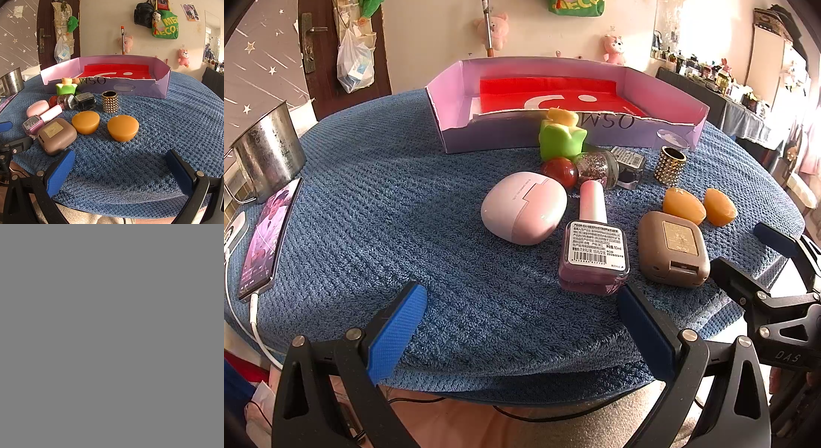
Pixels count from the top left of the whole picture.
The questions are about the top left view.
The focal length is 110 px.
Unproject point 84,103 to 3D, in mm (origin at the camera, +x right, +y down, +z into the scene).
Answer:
(-46, -15, 181)

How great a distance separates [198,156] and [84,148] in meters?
0.141

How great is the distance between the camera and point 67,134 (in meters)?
0.120

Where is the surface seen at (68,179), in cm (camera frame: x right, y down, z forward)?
(-4.5, 6.6, 8.7)

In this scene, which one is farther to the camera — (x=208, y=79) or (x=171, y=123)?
(x=208, y=79)

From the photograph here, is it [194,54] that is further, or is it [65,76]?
[194,54]

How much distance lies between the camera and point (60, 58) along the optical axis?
36.15 inches

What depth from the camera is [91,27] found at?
1167mm

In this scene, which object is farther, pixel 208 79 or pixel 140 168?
pixel 208 79

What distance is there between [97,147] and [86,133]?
0.024 metres

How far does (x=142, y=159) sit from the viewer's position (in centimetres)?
10.4

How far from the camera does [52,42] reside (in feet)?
2.735

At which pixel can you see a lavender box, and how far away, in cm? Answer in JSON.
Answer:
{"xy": [162, 85], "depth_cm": 19.4}

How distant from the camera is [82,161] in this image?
0.346 feet

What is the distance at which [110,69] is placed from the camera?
1.330 ft

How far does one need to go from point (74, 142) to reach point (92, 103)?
0.082 metres

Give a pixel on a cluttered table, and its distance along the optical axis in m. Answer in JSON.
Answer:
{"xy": [190, 120], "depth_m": 0.148}

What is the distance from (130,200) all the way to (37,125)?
0.156 meters

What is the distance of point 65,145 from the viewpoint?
117mm
